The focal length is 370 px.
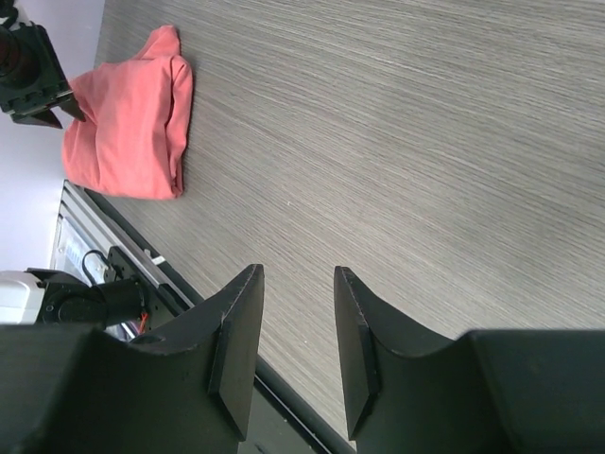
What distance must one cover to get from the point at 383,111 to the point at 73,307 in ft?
1.380

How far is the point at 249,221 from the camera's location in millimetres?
418

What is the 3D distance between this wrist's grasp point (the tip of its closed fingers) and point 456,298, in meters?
0.191

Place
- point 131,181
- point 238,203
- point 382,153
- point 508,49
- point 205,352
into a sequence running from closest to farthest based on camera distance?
point 205,352 < point 508,49 < point 382,153 < point 238,203 < point 131,181

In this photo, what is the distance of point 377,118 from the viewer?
12.55 inches

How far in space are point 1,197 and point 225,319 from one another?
753 mm

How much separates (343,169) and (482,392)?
31.7 centimetres

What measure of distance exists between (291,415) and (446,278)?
23.9 cm

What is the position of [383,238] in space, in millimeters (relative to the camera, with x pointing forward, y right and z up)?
(324, 69, -11)

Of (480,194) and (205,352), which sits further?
(480,194)

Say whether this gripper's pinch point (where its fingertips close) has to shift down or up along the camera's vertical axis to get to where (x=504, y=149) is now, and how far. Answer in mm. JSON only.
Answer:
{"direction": "up", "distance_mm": 73}

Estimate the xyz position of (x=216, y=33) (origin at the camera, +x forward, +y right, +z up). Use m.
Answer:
(0.428, -0.101, 0.225)

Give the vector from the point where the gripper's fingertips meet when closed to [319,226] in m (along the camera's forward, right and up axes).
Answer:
(0.213, 0.018, 0.018)

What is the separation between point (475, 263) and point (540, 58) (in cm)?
14.8

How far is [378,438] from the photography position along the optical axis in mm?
72

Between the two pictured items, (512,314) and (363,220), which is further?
(363,220)

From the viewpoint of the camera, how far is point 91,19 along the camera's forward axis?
58.4 cm

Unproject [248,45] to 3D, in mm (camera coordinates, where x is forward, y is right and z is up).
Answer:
(402, -61, 197)

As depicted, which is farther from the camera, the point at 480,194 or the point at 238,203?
the point at 238,203

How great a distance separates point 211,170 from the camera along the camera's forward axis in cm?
45.0

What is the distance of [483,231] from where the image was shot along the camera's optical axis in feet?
0.904

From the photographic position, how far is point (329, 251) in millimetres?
357

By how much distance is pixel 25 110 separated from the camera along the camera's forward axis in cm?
43.1

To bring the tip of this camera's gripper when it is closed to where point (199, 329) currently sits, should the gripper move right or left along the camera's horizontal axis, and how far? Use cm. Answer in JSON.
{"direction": "left", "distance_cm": 1.9}

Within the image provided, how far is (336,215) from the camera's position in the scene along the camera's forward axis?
0.350 metres

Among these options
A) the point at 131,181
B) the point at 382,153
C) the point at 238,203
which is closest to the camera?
the point at 382,153

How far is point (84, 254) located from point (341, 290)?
67.9 cm
